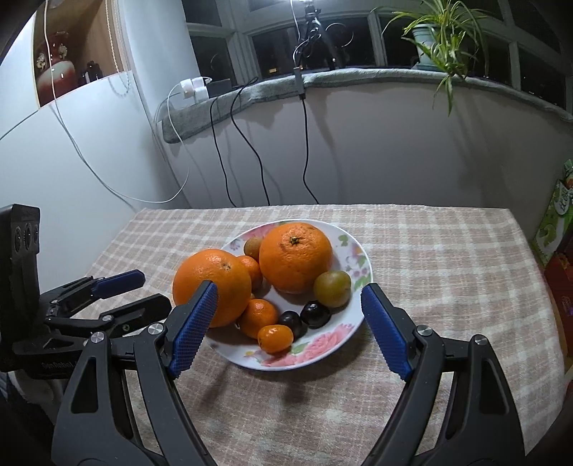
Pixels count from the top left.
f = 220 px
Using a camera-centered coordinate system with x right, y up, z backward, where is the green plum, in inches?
(1.4, -1.9, -6.9)
